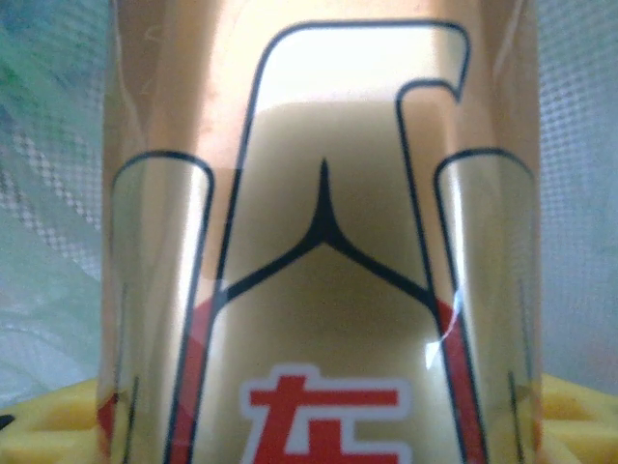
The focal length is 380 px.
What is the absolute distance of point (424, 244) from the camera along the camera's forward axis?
0.200 feet

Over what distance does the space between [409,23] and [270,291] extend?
4.9 cm

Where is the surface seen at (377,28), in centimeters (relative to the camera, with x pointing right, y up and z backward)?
(1.1, 3.3, -6.2)

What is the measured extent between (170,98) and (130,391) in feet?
0.16

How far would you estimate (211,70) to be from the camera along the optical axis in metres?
0.06

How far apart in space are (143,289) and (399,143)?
0.160ft

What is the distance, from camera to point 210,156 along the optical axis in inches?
2.41

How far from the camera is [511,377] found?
2.60 inches

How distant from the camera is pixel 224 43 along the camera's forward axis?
0.202 ft

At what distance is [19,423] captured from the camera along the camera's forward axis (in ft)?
0.20

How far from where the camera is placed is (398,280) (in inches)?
2.36

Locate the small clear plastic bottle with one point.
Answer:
(319, 242)

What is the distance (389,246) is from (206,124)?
35 millimetres

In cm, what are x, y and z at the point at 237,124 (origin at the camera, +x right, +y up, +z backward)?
(-1.2, 1.7, -6.1)

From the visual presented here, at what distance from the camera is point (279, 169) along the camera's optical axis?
61mm
